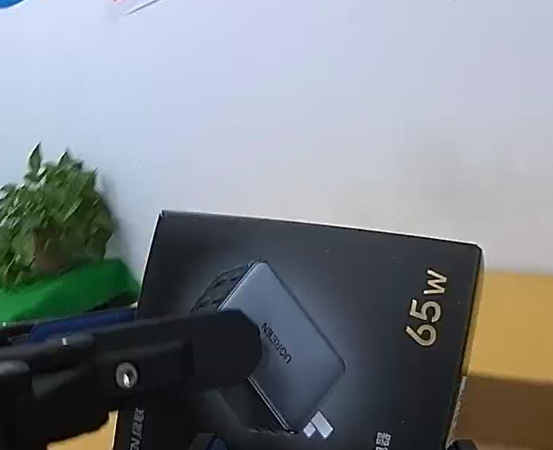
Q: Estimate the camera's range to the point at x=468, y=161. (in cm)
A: 77.3 cm
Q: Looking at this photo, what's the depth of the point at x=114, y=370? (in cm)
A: 9.0 cm
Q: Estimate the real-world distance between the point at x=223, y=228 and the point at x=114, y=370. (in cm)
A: 5.9 cm
